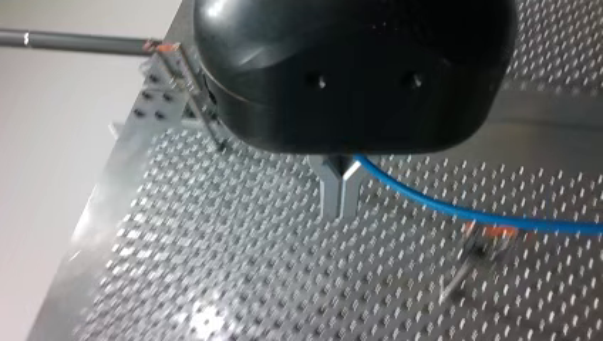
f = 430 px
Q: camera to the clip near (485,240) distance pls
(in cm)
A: 44 centimetres
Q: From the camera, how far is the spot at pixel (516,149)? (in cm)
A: 49 centimetres
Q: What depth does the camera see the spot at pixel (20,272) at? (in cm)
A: 48 centimetres
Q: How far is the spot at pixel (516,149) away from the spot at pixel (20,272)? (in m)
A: 0.57 metres
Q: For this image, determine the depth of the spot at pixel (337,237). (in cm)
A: 46 centimetres
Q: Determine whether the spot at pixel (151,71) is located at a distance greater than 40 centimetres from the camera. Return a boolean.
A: True
